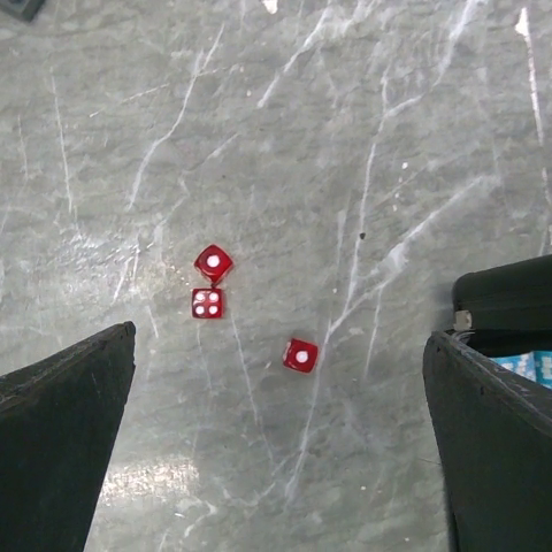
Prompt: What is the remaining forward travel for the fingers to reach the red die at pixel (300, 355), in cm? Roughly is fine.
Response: 7 centimeters

